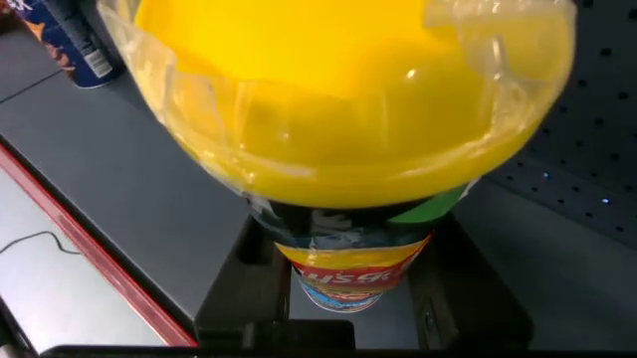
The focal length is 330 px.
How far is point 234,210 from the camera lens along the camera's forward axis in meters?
0.325

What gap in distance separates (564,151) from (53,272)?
1603 millimetres

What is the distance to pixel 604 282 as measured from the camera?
0.884ft

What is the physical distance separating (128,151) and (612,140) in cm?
46.5

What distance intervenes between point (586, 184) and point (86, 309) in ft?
4.753

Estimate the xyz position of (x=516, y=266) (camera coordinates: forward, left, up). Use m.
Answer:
(0.280, -0.172, -0.075)

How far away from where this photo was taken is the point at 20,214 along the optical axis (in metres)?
1.401

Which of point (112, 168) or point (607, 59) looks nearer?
point (607, 59)

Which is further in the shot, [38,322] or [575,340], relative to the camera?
[38,322]

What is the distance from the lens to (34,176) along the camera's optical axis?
390 millimetres

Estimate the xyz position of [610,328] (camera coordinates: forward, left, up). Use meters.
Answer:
(0.248, -0.224, -0.114)

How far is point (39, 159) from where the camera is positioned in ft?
1.279

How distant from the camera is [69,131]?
1.363 ft

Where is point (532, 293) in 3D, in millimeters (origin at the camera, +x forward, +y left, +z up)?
(265, -177, -94)

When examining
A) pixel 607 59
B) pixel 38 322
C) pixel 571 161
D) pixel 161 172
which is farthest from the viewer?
pixel 38 322

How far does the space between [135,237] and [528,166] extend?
0.373 m

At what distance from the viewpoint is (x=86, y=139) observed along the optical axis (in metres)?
0.404

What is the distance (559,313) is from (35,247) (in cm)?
169.8

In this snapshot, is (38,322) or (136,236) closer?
(136,236)

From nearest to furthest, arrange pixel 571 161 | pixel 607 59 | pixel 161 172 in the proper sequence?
pixel 607 59 → pixel 571 161 → pixel 161 172

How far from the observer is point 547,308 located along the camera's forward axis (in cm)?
25.8

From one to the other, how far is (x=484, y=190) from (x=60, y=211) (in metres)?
0.437

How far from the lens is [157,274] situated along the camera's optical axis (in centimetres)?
28.7
